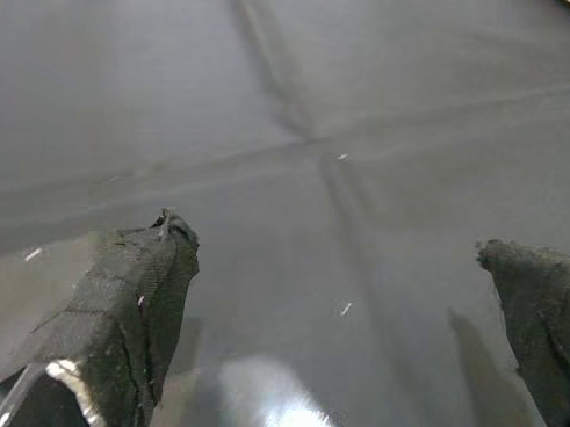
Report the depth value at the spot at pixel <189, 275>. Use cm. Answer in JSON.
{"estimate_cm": 10.0}

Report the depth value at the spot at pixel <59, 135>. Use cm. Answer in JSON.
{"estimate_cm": 18.5}

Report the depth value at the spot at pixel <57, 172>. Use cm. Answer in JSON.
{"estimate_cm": 17.3}

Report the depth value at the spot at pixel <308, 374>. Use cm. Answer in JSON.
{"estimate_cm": 12.5}

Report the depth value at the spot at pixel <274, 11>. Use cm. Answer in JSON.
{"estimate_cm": 24.0}

